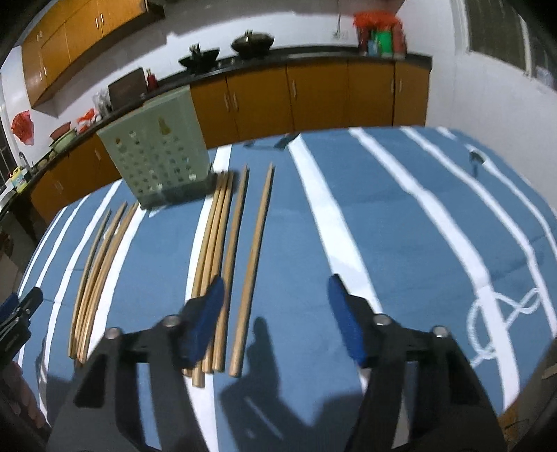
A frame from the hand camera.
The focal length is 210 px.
[INFO] the holder near (156, 153) depth: 0.226 m.
[INFO] closer to camera (the spot at (326, 244) vs the spot at (179, 164)): The spot at (326, 244).
[INFO] farther target (the spot at (204, 263), the spot at (367, 376)): The spot at (204, 263).
[INFO] the spot at (179, 140) z-depth: 0.220 m.
[INFO] the spot at (150, 139) distance to camera: 0.210 m.
[INFO] the spot at (221, 240) depth estimate: 0.213 m.
